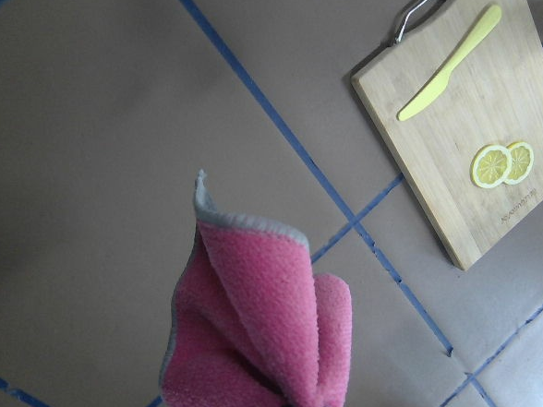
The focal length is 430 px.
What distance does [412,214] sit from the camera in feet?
1.845

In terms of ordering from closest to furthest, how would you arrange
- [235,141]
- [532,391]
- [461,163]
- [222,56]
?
[222,56]
[235,141]
[461,163]
[532,391]

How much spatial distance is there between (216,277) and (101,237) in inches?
11.44

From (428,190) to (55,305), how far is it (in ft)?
1.463

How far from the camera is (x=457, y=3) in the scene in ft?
1.564

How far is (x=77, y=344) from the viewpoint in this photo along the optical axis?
1.496ft

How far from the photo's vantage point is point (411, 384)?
0.660 meters

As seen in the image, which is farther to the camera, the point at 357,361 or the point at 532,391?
the point at 532,391

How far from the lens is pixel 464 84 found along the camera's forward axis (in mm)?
511

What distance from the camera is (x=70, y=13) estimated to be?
37.0 cm

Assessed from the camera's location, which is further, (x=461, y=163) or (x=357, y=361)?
(x=357, y=361)

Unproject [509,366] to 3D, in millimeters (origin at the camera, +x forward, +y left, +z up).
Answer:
(733, -410, -282)

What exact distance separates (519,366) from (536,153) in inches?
15.56

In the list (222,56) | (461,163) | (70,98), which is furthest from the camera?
(461,163)

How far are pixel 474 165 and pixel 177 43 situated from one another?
392mm

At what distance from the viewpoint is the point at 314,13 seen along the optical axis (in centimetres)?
44.2

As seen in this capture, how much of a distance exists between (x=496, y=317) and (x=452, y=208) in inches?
9.63

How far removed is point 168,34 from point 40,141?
0.152 meters

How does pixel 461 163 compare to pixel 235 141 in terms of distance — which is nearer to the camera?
pixel 235 141

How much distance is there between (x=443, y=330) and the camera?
64.9cm

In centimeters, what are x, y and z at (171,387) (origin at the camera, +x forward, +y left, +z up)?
(17.9, 4.2, -7.7)

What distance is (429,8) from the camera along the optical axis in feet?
1.582

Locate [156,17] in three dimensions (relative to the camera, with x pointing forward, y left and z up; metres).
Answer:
(0.394, 0.105, 0.170)
